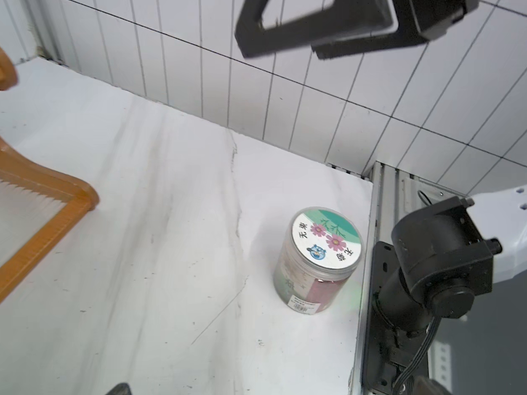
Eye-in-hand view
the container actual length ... 0.112 m
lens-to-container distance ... 0.266 m
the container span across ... 0.072 m
